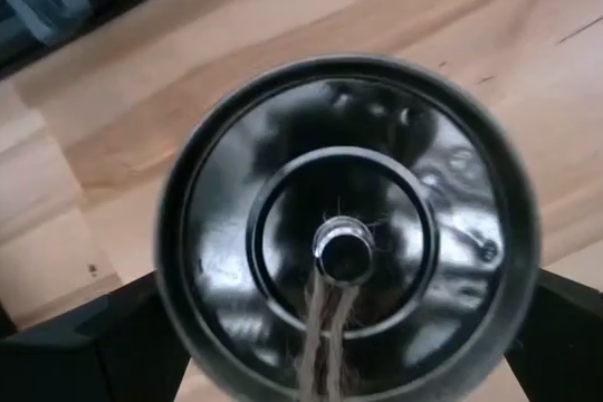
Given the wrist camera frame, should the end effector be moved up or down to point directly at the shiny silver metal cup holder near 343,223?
Up.
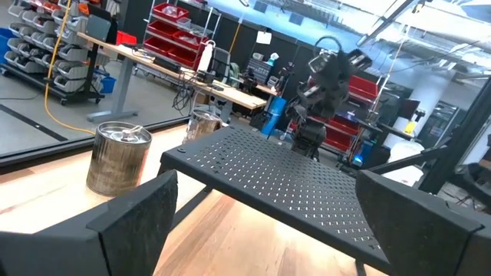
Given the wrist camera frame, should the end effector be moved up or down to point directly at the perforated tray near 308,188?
Down.
